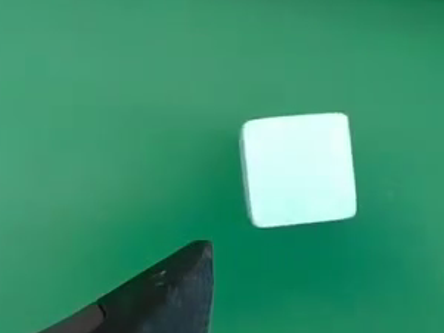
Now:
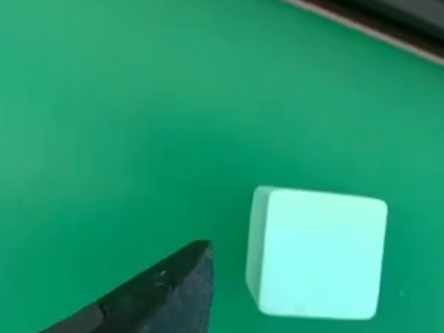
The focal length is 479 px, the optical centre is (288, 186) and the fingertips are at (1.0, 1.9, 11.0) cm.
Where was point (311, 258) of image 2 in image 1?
[289, 172]
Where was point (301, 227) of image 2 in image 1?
[275, 147]
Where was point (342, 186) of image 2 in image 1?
[311, 109]
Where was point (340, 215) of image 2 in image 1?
[306, 133]
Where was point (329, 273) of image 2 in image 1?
[306, 182]
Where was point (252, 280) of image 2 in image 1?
[246, 201]
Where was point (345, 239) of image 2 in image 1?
[315, 152]
